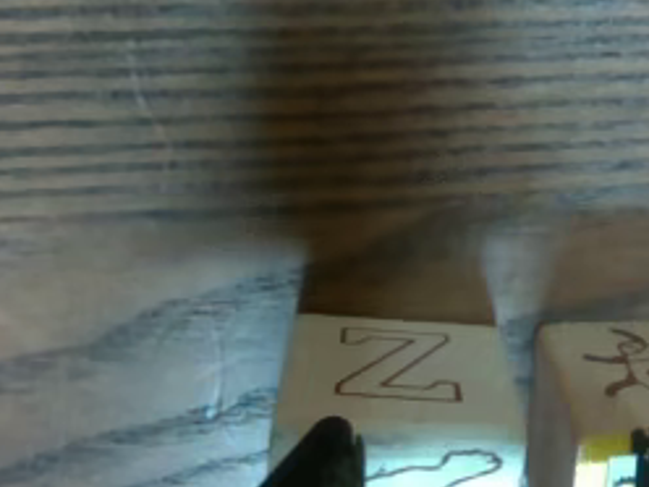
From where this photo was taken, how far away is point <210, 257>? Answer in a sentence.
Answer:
The distance from the camera to point <210, 257> comes out to 12.8 centimeters.
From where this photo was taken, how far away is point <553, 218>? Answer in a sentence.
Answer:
The distance from the camera to point <553, 218> comes out to 12.2 centimeters.
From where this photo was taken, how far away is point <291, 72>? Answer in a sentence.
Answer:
The distance from the camera to point <291, 72> comes out to 11.8 centimeters.
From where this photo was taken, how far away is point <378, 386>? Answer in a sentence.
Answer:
The distance from the camera to point <378, 386> comes out to 11.2 centimeters.
